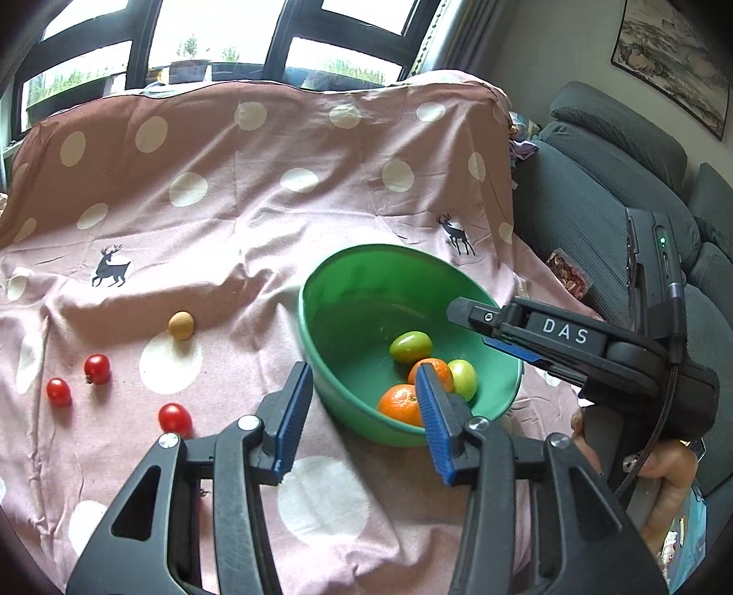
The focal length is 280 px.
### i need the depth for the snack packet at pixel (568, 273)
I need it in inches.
20.1 in

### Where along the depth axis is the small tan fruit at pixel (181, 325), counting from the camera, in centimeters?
22.0 cm

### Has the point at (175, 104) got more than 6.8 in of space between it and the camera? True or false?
true

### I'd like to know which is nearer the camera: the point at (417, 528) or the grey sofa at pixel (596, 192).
the point at (417, 528)

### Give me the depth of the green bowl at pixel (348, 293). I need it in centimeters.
30.3 cm

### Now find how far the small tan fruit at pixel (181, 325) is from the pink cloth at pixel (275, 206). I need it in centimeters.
25.3 cm

